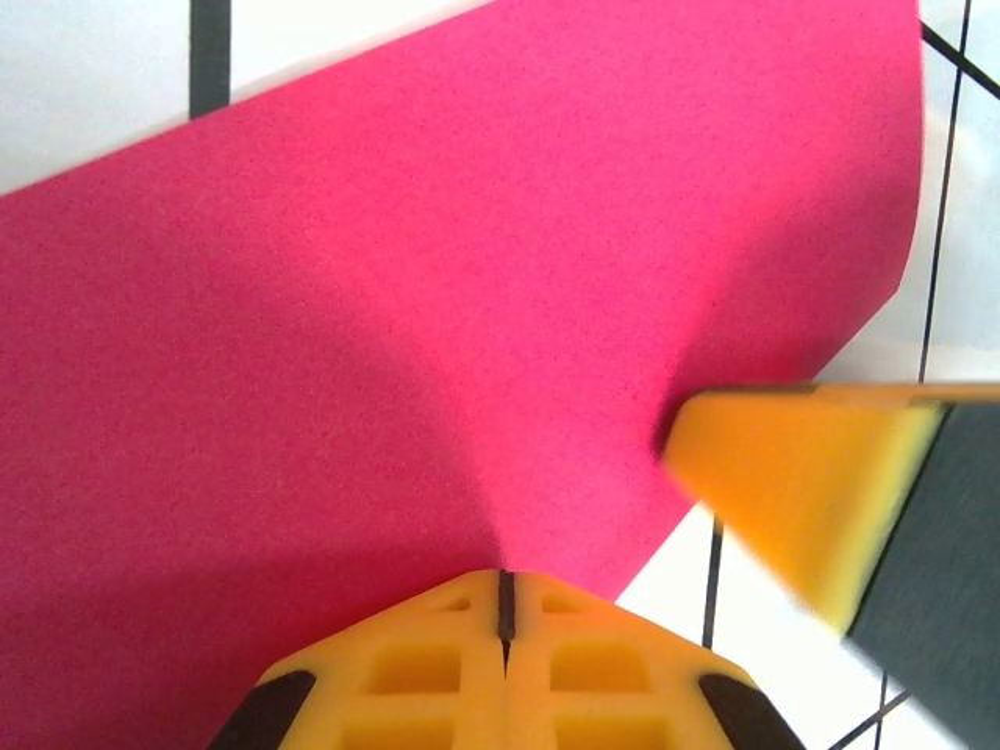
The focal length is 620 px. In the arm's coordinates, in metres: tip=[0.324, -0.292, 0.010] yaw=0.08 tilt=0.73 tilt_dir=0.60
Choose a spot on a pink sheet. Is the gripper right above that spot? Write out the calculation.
Pink sheet: at (352, 342)
Where the gripper would land: (497, 598)
Offset right in the image ~ -0.023 m
Offset up in the image ~ 0.040 m
Image right, in the arm's axes = (cos(yaw), sin(yaw)) = (cos(0.08), sin(0.08)) = (0.997, 0.080)
Image up, in the arm's axes = (-sin(yaw), cos(yaw)) = (-0.080, 0.997)
Move = offset right * image right + offset up * image up = -0.023 * (0.997, 0.080) + 0.040 * (-0.080, 0.997) = (-0.026, 0.038) m
Goal = tip + move = (0.324, -0.292) + (-0.026, 0.038) = (0.298, -0.254) m
Length of the move = sqrt((-0.026)**2 + 0.038**2) = 0.046 m
Lined up (within 0.02 m)? 0.046 >= 0.02, so no
